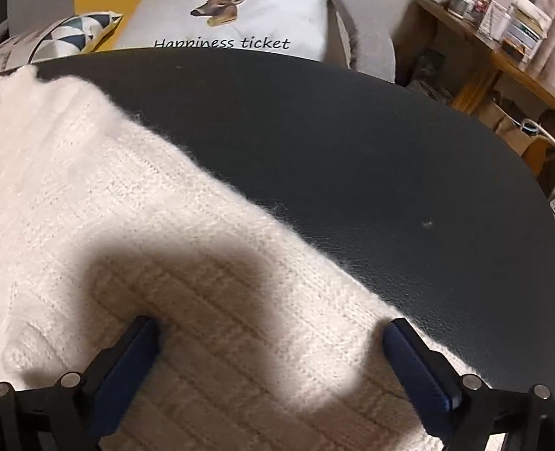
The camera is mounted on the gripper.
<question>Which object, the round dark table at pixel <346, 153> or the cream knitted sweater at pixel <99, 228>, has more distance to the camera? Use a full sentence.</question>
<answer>In this photo, of the round dark table at pixel <346, 153> and the cream knitted sweater at pixel <99, 228>, the more distant one is the round dark table.</answer>
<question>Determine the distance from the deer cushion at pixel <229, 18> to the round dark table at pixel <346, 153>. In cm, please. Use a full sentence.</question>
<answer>The distance separating the deer cushion at pixel <229, 18> and the round dark table at pixel <346, 153> is roughly 49.9 cm.</answer>
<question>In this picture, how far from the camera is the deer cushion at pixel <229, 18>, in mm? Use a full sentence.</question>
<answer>Along the camera's viewing axis, the deer cushion at pixel <229, 18> is 469 mm out.</answer>
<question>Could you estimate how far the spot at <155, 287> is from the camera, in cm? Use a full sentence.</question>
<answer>The distance from the camera to the spot at <155, 287> is 10.9 cm.</answer>
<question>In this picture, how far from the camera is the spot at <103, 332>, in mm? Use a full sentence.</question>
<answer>Along the camera's viewing axis, the spot at <103, 332> is 94 mm out.</answer>
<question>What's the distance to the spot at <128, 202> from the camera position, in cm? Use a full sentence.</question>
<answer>The spot at <128, 202> has a depth from the camera of 12.5 cm.</answer>
